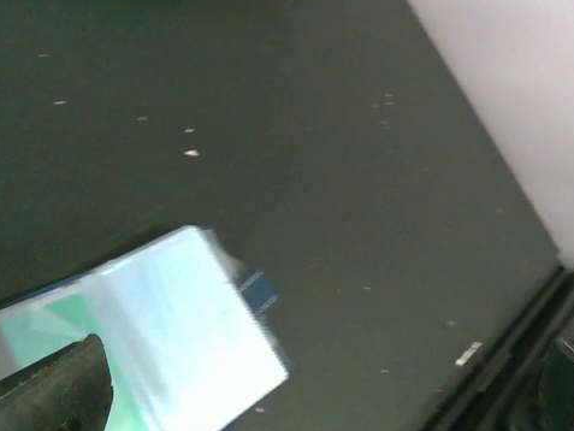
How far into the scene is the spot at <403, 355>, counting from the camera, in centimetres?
34.4 centimetres.
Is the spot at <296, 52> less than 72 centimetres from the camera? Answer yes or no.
Yes.
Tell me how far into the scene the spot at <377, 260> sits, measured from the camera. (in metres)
0.374 metres.
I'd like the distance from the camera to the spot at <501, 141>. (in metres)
0.709 metres.
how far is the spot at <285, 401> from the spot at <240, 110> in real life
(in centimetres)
20.7 centimetres.
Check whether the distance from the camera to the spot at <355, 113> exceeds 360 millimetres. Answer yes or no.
Yes.
